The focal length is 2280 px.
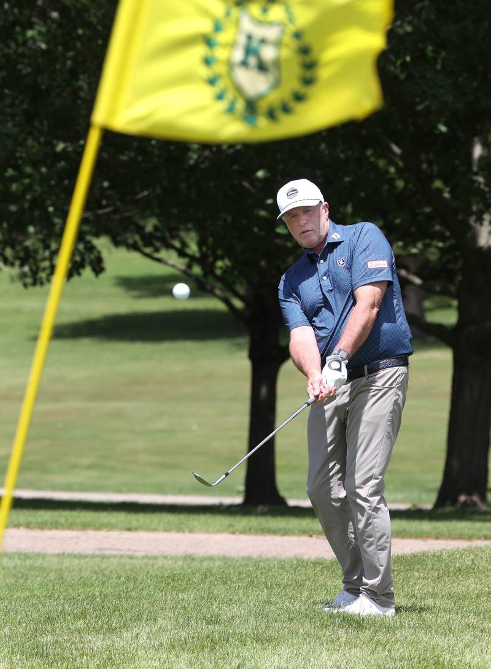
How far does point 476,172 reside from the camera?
2616 cm

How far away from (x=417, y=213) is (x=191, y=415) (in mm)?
32051

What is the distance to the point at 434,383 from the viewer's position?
72.4 meters

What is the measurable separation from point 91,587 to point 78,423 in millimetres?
45688

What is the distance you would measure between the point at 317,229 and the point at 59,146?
52.4 feet

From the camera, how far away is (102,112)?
8437 mm

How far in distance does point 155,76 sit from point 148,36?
6.2 inches

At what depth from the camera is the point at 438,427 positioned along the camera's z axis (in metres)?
57.7

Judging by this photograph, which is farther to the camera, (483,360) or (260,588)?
(483,360)

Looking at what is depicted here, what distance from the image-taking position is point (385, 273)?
38.1 feet

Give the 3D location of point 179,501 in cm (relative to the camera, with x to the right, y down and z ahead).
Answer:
(-104, 265, 3616)

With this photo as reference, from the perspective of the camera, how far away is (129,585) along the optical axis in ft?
46.4

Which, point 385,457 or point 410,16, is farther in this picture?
point 410,16

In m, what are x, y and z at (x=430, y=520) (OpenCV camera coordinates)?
(2.11, 2.12, 26.02)

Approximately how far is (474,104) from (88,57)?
481 centimetres

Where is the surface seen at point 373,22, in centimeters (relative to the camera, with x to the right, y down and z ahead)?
(49, -120, 877)

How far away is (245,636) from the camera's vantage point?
10602mm

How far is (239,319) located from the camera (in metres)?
34.6

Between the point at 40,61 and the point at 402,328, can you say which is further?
the point at 40,61

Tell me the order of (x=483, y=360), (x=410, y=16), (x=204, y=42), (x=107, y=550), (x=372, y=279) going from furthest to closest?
(x=483, y=360), (x=410, y=16), (x=107, y=550), (x=372, y=279), (x=204, y=42)

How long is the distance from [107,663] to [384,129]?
19.9 metres

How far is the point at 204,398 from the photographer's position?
6981 cm

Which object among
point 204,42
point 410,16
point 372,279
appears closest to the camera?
point 204,42
